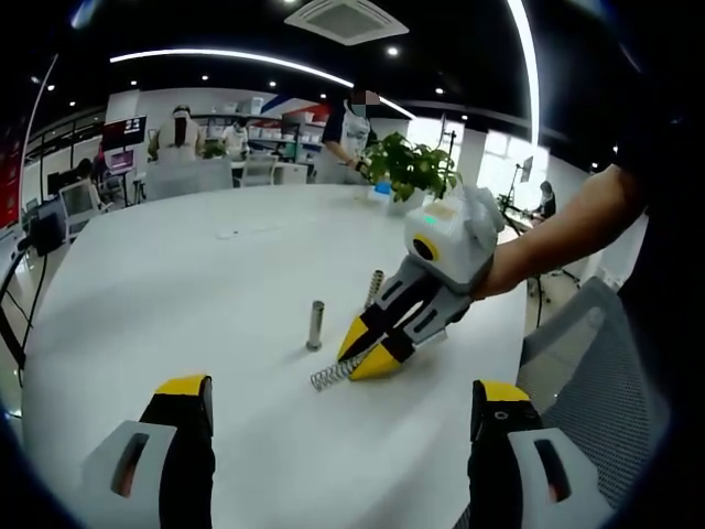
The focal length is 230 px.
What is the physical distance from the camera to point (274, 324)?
261mm

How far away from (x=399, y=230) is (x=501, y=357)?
50.7 cm

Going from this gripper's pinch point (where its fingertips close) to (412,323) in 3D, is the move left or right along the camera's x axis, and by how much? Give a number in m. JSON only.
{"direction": "right", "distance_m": 0.053}

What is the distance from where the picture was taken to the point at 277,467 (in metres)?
0.119

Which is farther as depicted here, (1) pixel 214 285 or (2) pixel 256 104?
(2) pixel 256 104

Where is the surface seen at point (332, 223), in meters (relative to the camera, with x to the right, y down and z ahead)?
(-0.053, -0.143, 0.657)

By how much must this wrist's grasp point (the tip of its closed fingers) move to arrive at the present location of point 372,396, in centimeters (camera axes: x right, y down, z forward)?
(1.7, 5.6, 8.0)

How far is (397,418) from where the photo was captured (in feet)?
0.576

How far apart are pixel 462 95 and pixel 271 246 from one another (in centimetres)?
512.4

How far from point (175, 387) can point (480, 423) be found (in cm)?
13.1

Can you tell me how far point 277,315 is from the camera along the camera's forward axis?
0.276 m

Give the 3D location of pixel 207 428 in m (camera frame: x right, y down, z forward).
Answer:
(-0.057, 0.062, 0.065)

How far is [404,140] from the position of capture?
2.670 ft

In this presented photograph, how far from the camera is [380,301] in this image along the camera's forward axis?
9.30 inches

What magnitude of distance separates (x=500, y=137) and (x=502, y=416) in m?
5.777

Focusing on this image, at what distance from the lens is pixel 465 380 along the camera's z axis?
220 millimetres

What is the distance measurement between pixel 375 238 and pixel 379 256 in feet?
0.367

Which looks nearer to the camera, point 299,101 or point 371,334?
point 371,334

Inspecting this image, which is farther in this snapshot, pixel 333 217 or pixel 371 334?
pixel 333 217

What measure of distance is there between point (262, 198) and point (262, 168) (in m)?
2.146

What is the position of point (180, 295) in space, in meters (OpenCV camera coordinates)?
(-0.239, 0.032, 0.263)

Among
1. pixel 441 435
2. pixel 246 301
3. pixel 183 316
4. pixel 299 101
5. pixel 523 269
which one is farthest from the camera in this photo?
pixel 299 101

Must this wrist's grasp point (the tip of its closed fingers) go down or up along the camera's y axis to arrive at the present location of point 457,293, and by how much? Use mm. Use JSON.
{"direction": "up", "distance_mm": 40}

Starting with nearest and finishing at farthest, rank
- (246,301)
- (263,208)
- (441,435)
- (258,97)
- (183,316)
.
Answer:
(441,435)
(183,316)
(246,301)
(263,208)
(258,97)

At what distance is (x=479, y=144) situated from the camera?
13.401 feet

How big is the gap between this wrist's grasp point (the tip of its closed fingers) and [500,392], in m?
0.074

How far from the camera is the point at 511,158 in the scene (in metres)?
3.718
